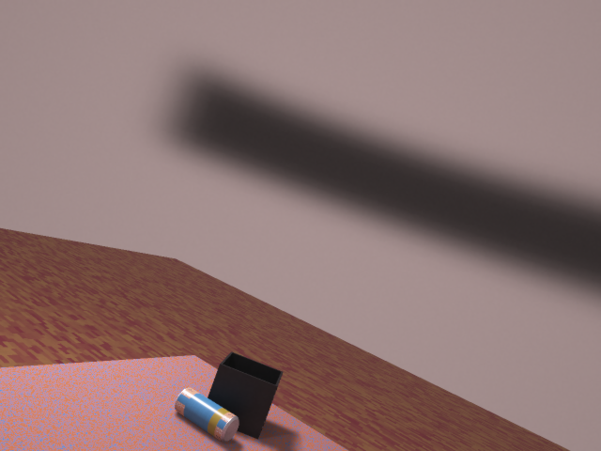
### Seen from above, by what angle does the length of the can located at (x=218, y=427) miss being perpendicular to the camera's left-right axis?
62 degrees

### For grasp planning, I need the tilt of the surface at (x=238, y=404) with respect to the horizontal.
90 degrees

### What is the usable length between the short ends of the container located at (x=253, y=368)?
5 inches

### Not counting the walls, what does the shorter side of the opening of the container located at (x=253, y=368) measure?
4 inches

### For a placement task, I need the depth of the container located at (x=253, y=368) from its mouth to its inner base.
4 inches

